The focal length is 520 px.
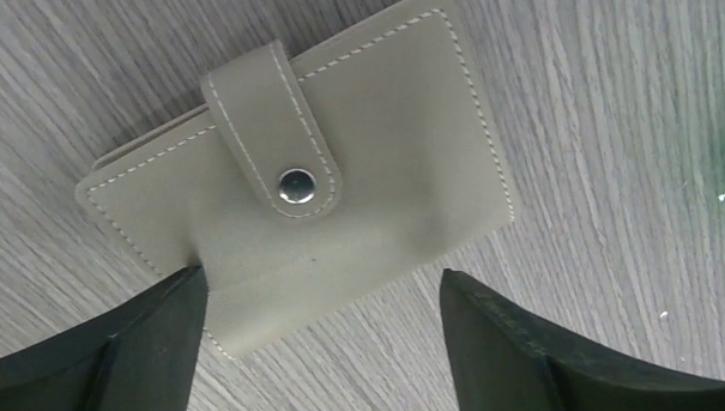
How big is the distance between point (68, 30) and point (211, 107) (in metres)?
0.04

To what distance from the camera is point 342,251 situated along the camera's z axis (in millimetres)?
144

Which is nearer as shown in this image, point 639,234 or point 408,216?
point 408,216

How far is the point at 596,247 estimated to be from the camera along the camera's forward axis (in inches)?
7.74

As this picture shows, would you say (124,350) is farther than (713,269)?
No

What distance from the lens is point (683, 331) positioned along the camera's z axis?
23.4 centimetres

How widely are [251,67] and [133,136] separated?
4.4cm

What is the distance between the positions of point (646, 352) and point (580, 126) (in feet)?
0.41

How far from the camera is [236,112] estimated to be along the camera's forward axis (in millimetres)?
117

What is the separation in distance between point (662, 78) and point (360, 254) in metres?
0.11

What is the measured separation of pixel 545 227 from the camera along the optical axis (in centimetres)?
18.6

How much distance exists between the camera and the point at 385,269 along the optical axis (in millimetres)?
152

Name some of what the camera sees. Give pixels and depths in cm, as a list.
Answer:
- holder [386, 132]: 13.0 cm
- stud [298, 182]: 12.7 cm

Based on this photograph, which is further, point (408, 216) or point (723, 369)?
point (723, 369)

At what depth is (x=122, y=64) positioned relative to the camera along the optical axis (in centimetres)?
12.7

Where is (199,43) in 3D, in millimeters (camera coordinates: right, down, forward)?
(-42, -41, 130)

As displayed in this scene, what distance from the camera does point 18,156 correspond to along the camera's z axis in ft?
0.43

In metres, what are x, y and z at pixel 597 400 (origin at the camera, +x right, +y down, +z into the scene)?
(0.030, 0.025, 0.066)
